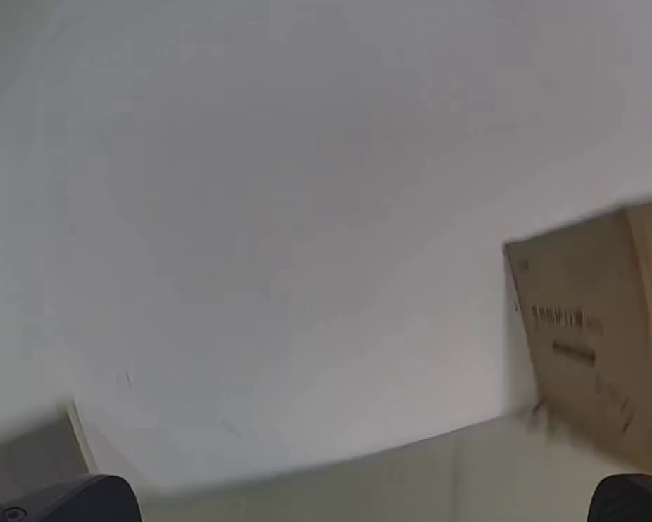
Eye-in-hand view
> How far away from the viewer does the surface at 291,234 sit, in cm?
116.7 centimetres
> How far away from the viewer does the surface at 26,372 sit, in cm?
123.1 centimetres
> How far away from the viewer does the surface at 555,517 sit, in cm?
49.3 centimetres
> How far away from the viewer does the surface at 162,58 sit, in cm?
127.7 centimetres
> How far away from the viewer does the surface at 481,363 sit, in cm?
107.5 centimetres
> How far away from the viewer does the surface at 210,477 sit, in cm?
112.4 centimetres
